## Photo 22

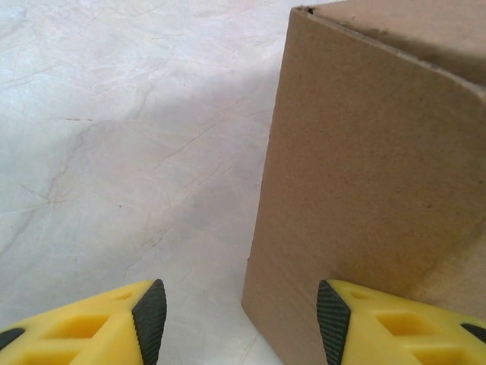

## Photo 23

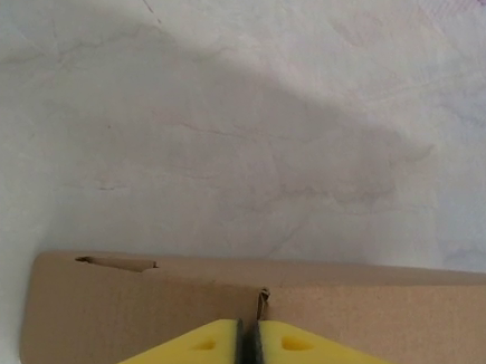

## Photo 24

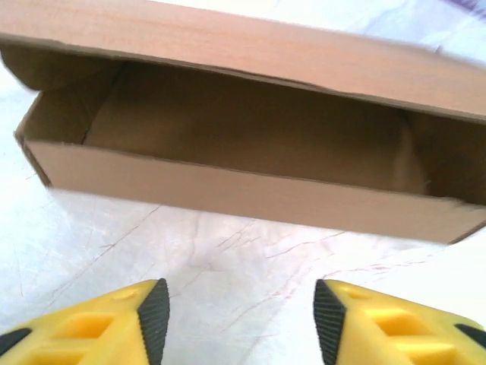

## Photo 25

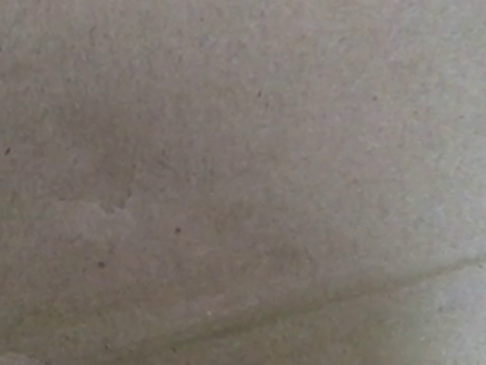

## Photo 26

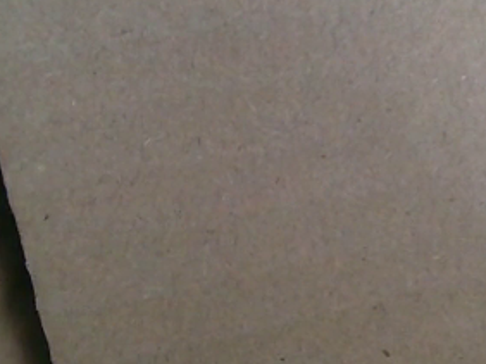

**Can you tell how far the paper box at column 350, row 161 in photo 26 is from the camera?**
7.3 centimetres

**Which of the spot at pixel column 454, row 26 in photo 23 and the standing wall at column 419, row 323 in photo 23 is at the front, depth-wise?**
The standing wall at column 419, row 323 in photo 23

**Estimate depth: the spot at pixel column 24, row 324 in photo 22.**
6.4 centimetres

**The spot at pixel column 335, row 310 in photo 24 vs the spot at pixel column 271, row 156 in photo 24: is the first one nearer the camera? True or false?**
True

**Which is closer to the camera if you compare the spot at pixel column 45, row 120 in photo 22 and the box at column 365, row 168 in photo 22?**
The box at column 365, row 168 in photo 22

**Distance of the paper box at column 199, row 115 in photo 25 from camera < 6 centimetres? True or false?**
False

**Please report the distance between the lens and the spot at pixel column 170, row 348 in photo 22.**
15.6 centimetres

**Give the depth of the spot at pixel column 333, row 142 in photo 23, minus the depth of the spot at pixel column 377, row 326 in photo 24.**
30.5 centimetres

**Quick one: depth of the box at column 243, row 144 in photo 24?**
23.3 centimetres

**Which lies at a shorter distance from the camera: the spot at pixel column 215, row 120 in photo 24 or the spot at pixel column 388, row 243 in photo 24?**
The spot at pixel column 388, row 243 in photo 24

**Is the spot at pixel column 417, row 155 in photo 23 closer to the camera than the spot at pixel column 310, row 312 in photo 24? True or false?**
False

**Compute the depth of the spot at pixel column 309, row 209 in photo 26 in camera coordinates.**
7.3 centimetres

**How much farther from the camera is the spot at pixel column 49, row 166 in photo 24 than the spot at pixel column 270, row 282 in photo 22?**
4.0 centimetres

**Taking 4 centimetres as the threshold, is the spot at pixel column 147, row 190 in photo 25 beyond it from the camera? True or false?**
True

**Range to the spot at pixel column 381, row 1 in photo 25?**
7.9 centimetres

